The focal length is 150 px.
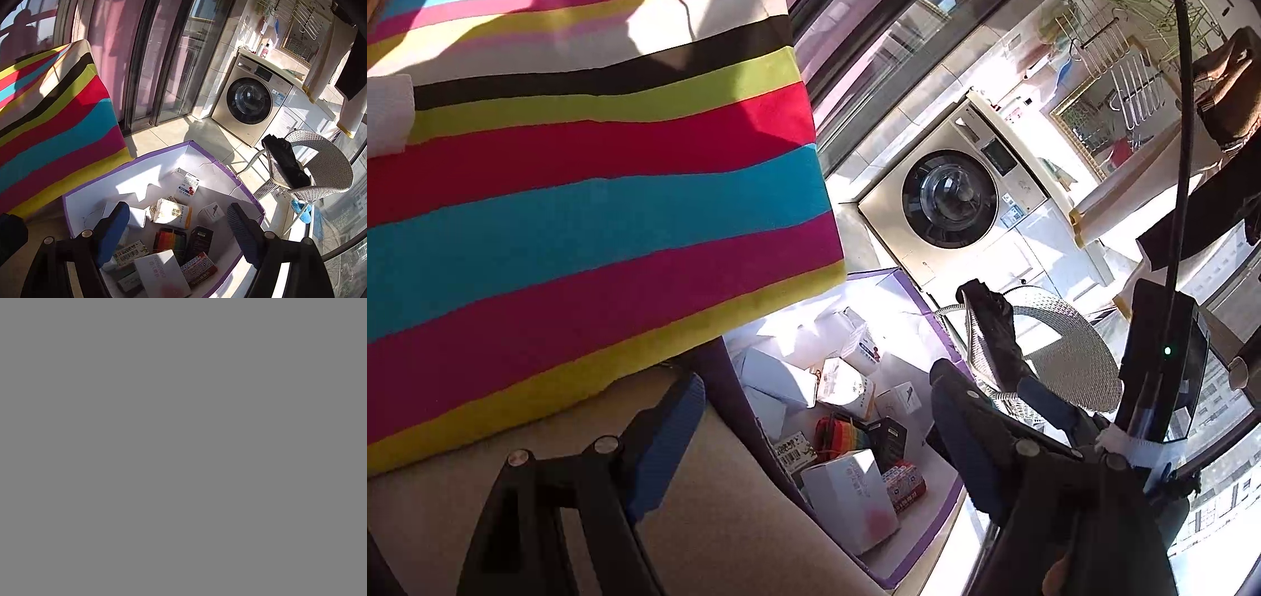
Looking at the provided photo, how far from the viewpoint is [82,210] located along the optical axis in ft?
0.734

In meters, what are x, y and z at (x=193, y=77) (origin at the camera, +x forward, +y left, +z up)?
(1.326, -0.106, 0.693)

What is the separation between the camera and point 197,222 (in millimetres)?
324

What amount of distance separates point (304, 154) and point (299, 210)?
1.656 ft

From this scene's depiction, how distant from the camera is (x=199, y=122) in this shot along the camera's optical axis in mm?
1618

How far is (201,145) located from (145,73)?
76.3cm

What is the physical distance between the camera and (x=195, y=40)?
104.3 centimetres

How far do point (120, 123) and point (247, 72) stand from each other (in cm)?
124.5

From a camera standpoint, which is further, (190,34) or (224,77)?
(224,77)

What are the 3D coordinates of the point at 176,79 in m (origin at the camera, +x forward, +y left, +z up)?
(1.234, 0.056, 0.619)

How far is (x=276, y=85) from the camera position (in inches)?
43.58

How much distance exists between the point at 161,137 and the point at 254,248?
120.5 cm

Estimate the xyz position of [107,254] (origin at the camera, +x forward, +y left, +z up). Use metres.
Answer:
(0.062, 0.043, -0.060)

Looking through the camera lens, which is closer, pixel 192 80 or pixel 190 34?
pixel 190 34

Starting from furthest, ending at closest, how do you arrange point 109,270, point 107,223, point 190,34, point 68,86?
point 190,34 → point 68,86 → point 109,270 → point 107,223

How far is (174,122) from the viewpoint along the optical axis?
4.774 ft

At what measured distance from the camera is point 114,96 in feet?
3.161

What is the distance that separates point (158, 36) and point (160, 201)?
3.253ft

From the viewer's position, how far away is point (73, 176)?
164 mm

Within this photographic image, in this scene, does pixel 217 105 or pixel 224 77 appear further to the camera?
pixel 217 105

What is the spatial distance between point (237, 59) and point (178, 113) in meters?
0.847

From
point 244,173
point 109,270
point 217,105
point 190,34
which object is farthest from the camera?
point 217,105

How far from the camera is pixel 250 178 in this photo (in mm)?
1201
